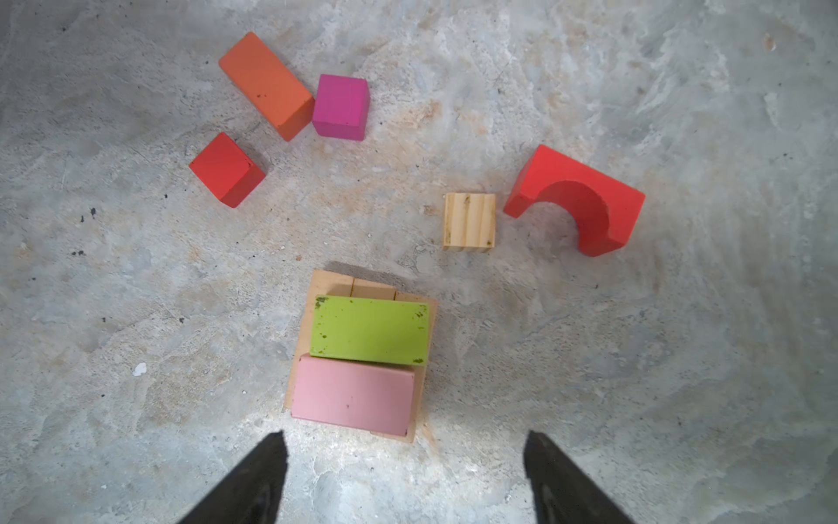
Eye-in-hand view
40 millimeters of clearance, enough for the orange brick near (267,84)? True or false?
true

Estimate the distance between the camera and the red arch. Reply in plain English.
The image puts the red arch at a depth of 168 millimeters.

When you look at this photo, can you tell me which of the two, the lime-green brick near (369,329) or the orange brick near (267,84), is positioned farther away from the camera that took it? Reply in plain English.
Of the pair the lime-green brick near (369,329) and the orange brick near (267,84), the one farther out is the orange brick.

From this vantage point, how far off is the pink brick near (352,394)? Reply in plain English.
The distance between the lens and the pink brick near (352,394) is 148 millimeters.

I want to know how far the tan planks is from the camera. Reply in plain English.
Relative to the camera, the tan planks sit at a depth of 170 millimeters.

